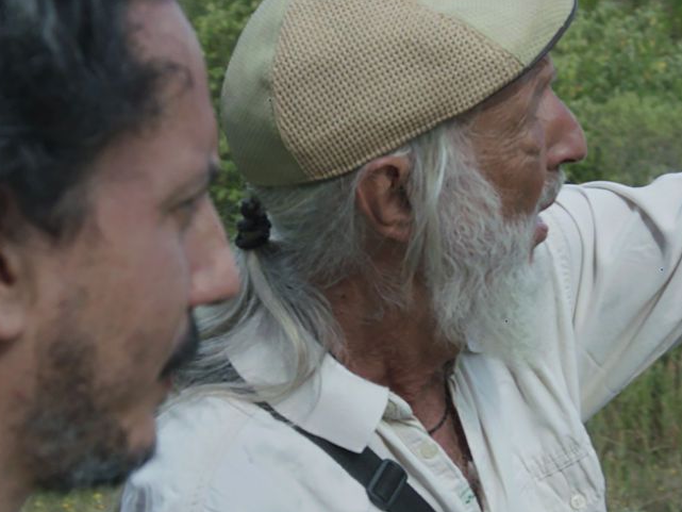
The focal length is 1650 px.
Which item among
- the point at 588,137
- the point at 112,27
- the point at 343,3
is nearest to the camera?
the point at 112,27

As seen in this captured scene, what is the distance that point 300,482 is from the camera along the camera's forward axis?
6.90 feet

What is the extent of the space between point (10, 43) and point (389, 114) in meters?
1.09

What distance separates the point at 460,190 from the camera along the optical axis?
7.49 feet

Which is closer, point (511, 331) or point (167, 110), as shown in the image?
point (167, 110)

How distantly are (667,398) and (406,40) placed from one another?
5729 millimetres

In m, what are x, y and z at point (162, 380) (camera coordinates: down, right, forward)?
(0.11, -0.15, 1.41)

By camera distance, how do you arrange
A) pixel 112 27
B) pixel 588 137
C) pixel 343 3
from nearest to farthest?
pixel 112 27, pixel 343 3, pixel 588 137

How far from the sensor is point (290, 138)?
2233mm

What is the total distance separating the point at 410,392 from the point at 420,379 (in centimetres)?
2

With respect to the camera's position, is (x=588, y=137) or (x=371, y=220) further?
(x=588, y=137)

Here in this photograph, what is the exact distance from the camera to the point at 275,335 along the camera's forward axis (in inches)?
88.8

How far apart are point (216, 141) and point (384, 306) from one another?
2.93 ft

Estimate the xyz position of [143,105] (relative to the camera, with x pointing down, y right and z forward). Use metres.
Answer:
(-0.12, -0.15, 1.29)

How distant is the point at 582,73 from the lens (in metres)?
11.9

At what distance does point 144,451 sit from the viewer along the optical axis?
4.56 feet

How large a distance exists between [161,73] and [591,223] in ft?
4.52

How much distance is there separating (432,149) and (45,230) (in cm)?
109

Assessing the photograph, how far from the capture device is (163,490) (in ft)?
6.83

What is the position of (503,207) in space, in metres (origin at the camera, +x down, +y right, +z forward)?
(-0.07, 0.23, 2.31)

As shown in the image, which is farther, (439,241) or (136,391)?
(439,241)

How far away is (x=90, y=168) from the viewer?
126cm

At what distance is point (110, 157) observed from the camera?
1.28 m
